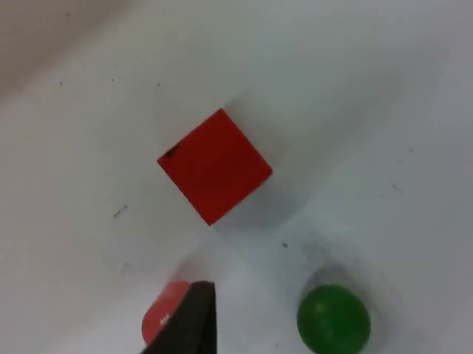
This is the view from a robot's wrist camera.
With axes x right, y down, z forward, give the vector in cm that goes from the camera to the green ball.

(5.7, 7.8, 26.1)

